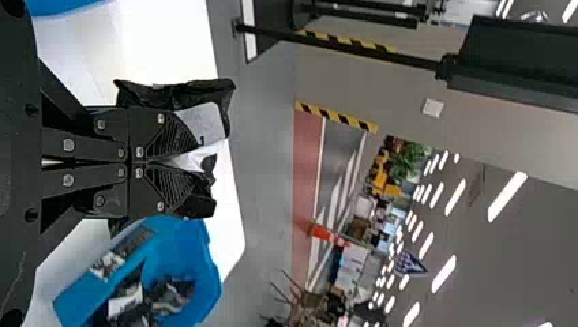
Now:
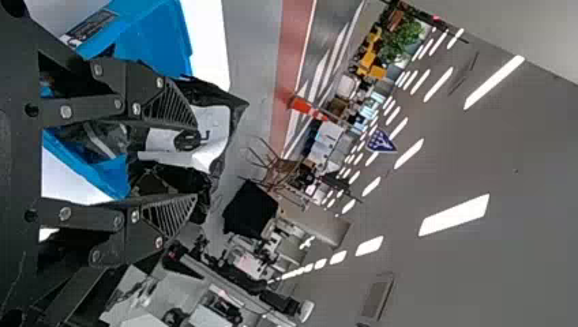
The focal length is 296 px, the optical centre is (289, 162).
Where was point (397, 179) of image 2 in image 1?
[437, 305]
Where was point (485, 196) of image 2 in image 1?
[547, 324]
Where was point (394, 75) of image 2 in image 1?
[410, 190]
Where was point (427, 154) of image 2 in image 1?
[464, 274]
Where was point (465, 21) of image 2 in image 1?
[459, 148]
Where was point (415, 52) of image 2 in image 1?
[424, 167]
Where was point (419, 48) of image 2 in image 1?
[427, 163]
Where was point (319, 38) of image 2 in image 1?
[332, 165]
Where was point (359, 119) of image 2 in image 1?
[383, 236]
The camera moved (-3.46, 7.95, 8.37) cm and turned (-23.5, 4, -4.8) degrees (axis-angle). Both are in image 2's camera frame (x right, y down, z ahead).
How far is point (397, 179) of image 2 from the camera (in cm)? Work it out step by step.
Match in image 1: (437, 305)
Lens distortion: small
Without the rotation = (437, 305) rotated by (23.5, -4, 4.8) degrees = (392, 181)
Disparity in x = 392 - 397 = -5 px, too small to triangulate
Depth by eye ≈ 581.0 cm
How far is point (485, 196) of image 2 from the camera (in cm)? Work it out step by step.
Match in image 1: (547, 324)
Lens distortion: small
Without the rotation = (547, 324) rotated by (23.5, -4, 4.8) degrees = (477, 201)
Disparity in x = 477 - 485 = -8 px, too small to triangulate
Depth by eye ≈ 299.9 cm
